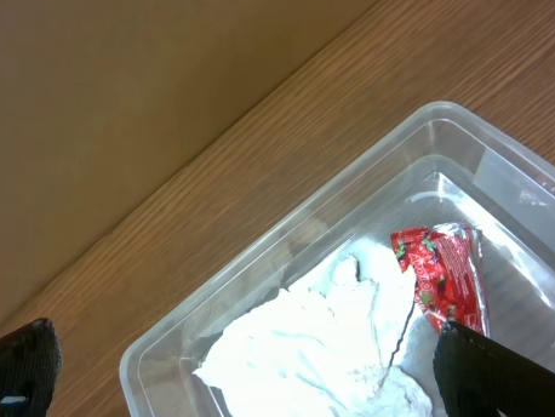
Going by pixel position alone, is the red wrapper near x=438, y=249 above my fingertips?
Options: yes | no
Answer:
yes
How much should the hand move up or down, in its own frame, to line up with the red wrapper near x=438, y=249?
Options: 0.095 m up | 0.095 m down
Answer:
0.095 m down
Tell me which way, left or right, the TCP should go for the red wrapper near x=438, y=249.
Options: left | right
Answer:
right
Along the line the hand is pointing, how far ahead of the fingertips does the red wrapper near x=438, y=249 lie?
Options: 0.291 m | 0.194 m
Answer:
0.194 m
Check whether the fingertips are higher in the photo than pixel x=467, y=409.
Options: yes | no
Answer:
yes
